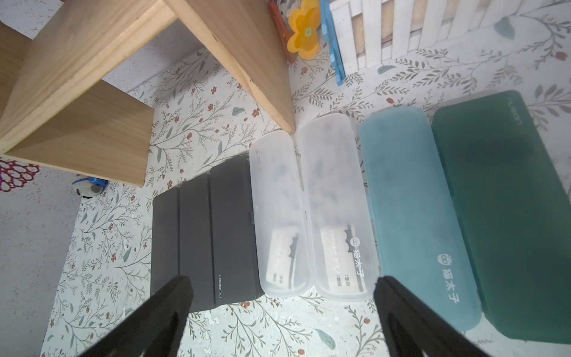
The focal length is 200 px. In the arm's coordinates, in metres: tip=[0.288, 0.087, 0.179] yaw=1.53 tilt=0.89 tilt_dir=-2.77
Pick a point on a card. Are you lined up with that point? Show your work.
Card: at (343, 256)
Going straight down, the gripper lands at: (346, 265)
Gap right in the image: about -0.003 m
Gap up in the image: about 0.010 m
Image right, in the arm's axes = (cos(yaw), sin(yaw)) = (cos(1.53), sin(1.53)) = (0.041, 0.999)
Image up, in the arm's axes = (-sin(yaw), cos(yaw)) = (-0.999, 0.041)
Move = gap right * image right + gap up * image up = -0.003 * (0.041, 0.999) + 0.010 * (-0.999, 0.041) = (-0.010, -0.003) m
New position = tip + move = (0.288, 0.087) + (-0.010, -0.003) = (0.278, 0.084) m
Length of the move = sqrt((-0.010)^2 + (-0.003)^2) = 0.010 m
Lined up (within 0.02 m)? 0.010 < 0.02, so yes
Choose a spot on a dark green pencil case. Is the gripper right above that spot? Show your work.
Dark green pencil case: at (510, 200)
Going straight down, the gripper lands at: (346, 265)
Gap right in the image: about 0.151 m
Gap up in the image: about 0.057 m
Image right, in the arm's axes = (cos(yaw), sin(yaw)) = (cos(1.53), sin(1.53)) = (0.041, 0.999)
Image up, in the arm's axes = (-sin(yaw), cos(yaw)) = (-0.999, 0.041)
Move = gap right * image right + gap up * image up = 0.151 * (0.041, 0.999) + 0.057 * (-0.999, 0.041) = (-0.051, 0.153) m
New position = tip + move = (0.288, 0.087) + (-0.051, 0.153) = (0.237, 0.240) m
Length of the move = sqrt((-0.051)^2 + 0.153^2) = 0.161 m
Lined up (within 0.02 m)? 0.161 >= 0.02, so no
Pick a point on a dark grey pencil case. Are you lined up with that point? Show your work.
Dark grey pencil case: at (231, 222)
Going straight down, the gripper lands at: (346, 265)
Gap right in the image: about -0.167 m
Gap up in the image: about 0.052 m
Image right, in the arm's axes = (cos(yaw), sin(yaw)) = (cos(1.53), sin(1.53)) = (0.041, 0.999)
Image up, in the arm's axes = (-sin(yaw), cos(yaw)) = (-0.999, 0.041)
Move = gap right * image right + gap up * image up = -0.167 * (0.041, 0.999) + 0.052 * (-0.999, 0.041) = (-0.059, -0.165) m
New position = tip + move = (0.288, 0.087) + (-0.059, -0.165) = (0.229, -0.078) m
Length of the move = sqrt((-0.059)^2 + (-0.165)^2) = 0.175 m
Lined up (within 0.02 m)? 0.175 >= 0.02, so no
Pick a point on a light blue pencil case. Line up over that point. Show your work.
Light blue pencil case: at (411, 200)
Going straight down, the gripper lands at: (346, 265)
Gap right in the image: about 0.077 m
Gap up in the image: about 0.066 m
Image right, in the arm's axes = (cos(yaw), sin(yaw)) = (cos(1.53), sin(1.53)) = (0.041, 0.999)
Image up, in the arm's axes = (-sin(yaw), cos(yaw)) = (-0.999, 0.041)
Move = gap right * image right + gap up * image up = 0.077 * (0.041, 0.999) + 0.066 * (-0.999, 0.041) = (-0.063, 0.080) m
New position = tip + move = (0.288, 0.087) + (-0.063, 0.080) = (0.225, 0.167) m
Length of the move = sqrt((-0.063)^2 + 0.080^2) = 0.102 m
Lined up before moving (within 0.02 m)? 0.102 >= 0.02, so no
